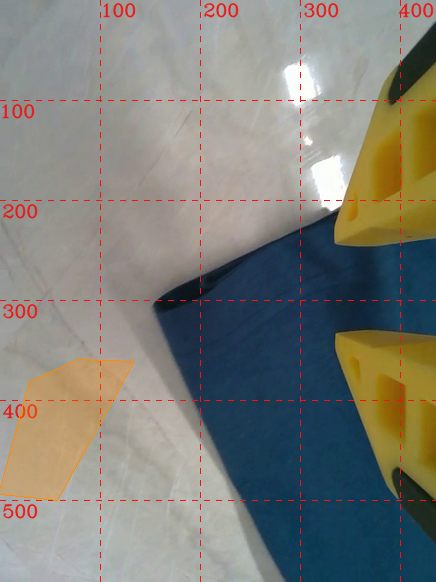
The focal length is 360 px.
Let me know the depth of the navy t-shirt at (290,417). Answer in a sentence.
The navy t-shirt at (290,417) is at a depth of 16.5 cm.
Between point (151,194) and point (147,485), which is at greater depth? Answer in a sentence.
Measured from the camera, the farther of point (151,194) and point (147,485) is point (147,485).
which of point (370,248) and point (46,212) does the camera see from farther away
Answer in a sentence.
Checking point (370,248) against point (46,212), the farther from the camera turns out to be point (370,248).
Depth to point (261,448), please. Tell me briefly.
Point (261,448) lies at roughly 16.4 cm from the camera.
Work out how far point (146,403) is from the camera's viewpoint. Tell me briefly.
The camera depth at point (146,403) is 14.8 cm.
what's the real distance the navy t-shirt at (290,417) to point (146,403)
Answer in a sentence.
The 3D distance between the navy t-shirt at (290,417) and point (146,403) comes to 6.7 cm.
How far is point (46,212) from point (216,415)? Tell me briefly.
Straight-line distance, point (46,212) to point (216,415): 10.6 cm.
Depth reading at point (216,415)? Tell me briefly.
The camera sees point (216,415) at a depth of 15.6 cm.
